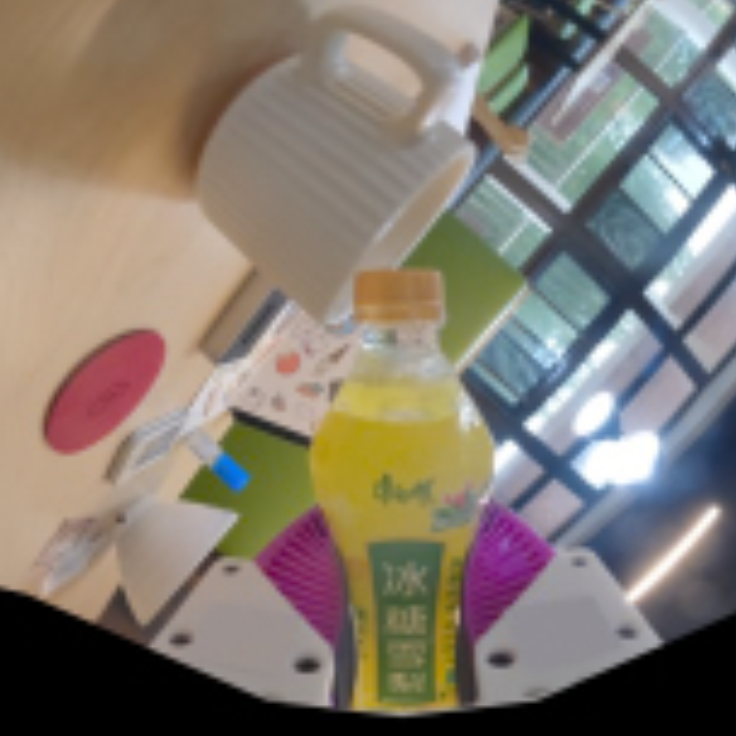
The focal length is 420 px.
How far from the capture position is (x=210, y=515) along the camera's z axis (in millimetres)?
441

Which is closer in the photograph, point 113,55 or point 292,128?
point 113,55

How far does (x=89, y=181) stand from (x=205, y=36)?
61mm

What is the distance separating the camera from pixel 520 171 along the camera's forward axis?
277.2 cm

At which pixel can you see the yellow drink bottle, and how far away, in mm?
(399, 472), 98 mm

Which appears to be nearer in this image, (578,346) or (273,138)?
(273,138)

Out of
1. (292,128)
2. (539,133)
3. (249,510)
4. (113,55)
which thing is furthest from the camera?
(539,133)

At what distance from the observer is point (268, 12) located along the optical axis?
10.9cm

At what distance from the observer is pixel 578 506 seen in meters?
3.125

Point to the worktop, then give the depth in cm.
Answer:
[79, 157], 9.5 cm

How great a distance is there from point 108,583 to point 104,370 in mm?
698

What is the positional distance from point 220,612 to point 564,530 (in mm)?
3732

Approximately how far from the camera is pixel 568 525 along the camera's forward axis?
3.122 m

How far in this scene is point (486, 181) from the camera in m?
2.874

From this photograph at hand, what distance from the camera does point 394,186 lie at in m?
0.127

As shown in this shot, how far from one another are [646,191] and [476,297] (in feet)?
8.323

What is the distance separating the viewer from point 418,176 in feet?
0.418

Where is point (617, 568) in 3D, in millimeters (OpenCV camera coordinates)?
(1992, 1724, 2746)

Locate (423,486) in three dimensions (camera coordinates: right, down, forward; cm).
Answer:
(1.3, 2.8, 9.8)
